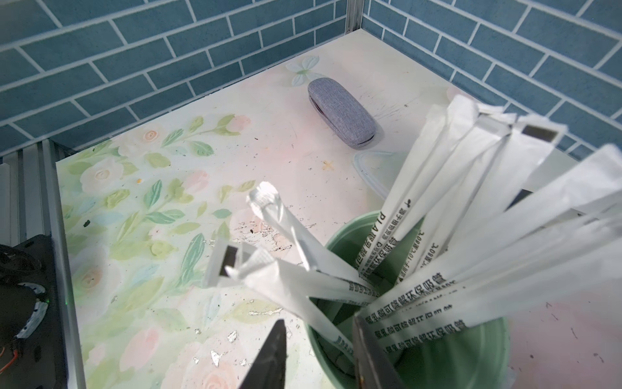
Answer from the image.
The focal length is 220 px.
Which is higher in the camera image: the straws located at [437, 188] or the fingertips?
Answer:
the straws located at [437, 188]
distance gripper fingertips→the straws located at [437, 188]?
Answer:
9.1 cm
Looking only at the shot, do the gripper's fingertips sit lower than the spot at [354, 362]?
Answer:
no
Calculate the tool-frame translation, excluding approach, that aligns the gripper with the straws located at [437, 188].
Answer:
6.6 cm to the right, then 4.1 cm up
